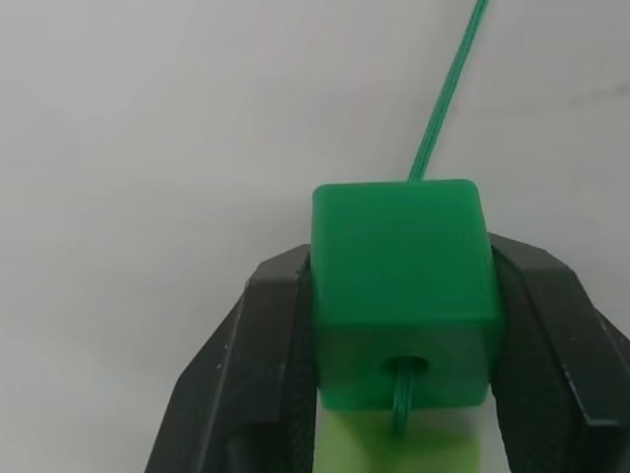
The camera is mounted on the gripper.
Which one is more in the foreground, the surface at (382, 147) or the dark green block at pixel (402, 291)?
The dark green block at pixel (402, 291).

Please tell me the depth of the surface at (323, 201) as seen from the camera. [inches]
3.4 in.

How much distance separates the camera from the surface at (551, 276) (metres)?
0.073 m.

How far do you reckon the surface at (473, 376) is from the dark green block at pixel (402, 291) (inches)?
0.8 in.

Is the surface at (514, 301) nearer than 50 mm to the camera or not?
No.

